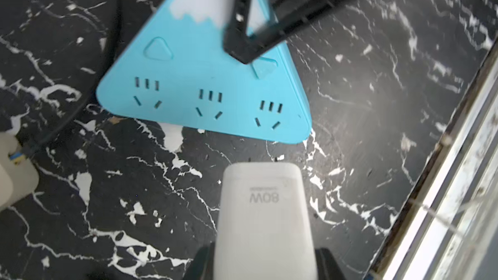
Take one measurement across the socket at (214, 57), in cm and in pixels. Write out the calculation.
Real size ≈ 12.6 cm
Opposite edges: (156, 11), (310, 133)
Size in the image = √((310 − 156)² + (133 − 11)²) = 196 px
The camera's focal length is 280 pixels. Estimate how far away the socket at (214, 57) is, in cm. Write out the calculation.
Distance = focal length × real size ÷ size in the image = 280 × 12.6 ÷ 196 = 18.0 cm
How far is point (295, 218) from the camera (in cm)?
8.5
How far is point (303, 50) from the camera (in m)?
0.250
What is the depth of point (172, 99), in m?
0.190
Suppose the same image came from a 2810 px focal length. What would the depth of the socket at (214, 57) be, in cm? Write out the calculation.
Distance = focal length × real size ÷ size in the image = 2810 × 12.6 ÷ 196 = 180.6 cm
